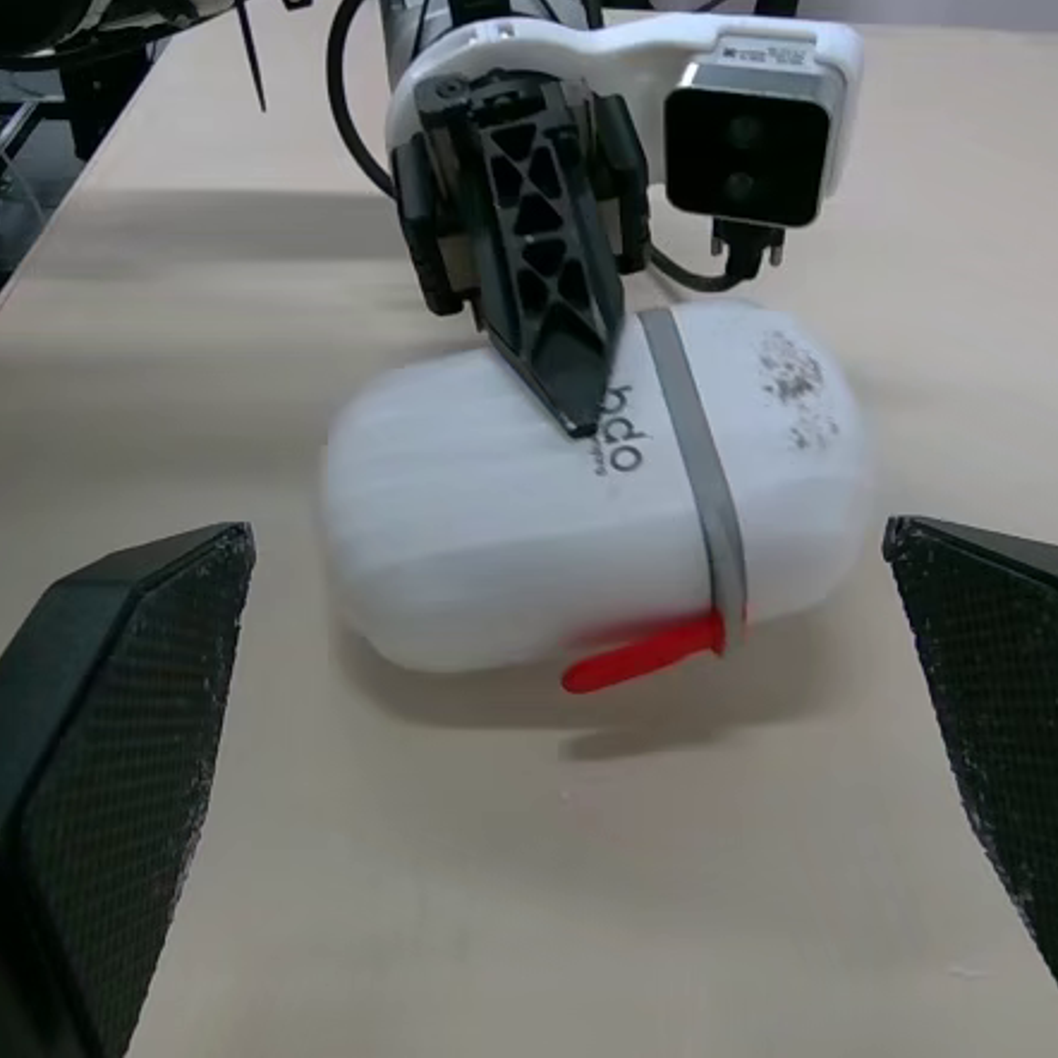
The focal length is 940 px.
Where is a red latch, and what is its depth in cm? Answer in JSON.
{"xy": [637, 659], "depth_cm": 16.4}
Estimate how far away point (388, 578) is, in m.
0.17
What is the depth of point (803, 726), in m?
0.17
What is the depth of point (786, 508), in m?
0.17
